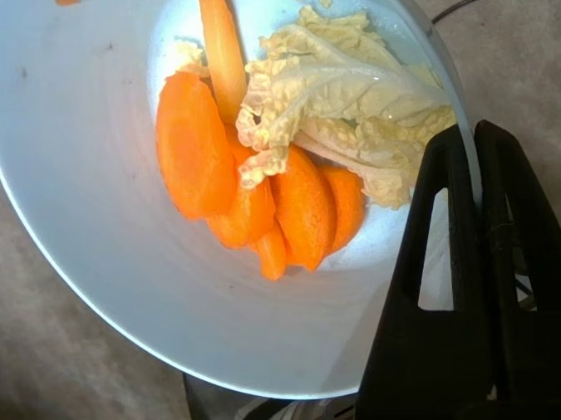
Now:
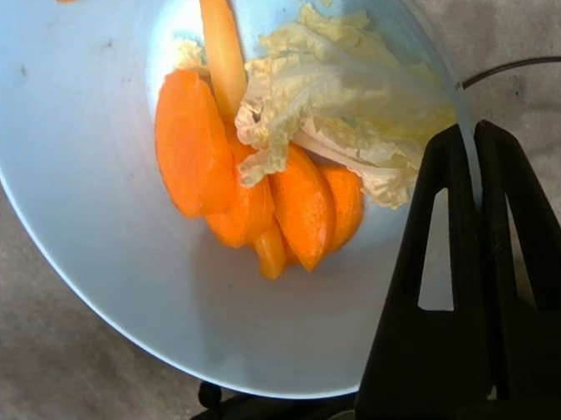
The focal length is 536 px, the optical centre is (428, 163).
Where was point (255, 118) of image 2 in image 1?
moved
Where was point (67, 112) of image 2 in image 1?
moved
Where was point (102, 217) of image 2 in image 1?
moved
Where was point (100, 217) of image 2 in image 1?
moved
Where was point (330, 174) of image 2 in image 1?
moved
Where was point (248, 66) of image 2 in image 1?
moved
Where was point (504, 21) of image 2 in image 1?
out of view
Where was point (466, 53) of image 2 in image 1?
out of view
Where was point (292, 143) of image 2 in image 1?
moved
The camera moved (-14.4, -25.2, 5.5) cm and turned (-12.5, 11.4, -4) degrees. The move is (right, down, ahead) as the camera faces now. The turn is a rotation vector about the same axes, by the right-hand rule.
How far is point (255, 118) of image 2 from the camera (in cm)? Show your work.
Same point in image 1: it moved, so can't triangulate
Depth by eye ~ 13.4 cm
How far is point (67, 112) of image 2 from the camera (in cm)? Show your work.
Same point in image 1: it moved, so can't triangulate
Depth by eye ~ 13.2 cm
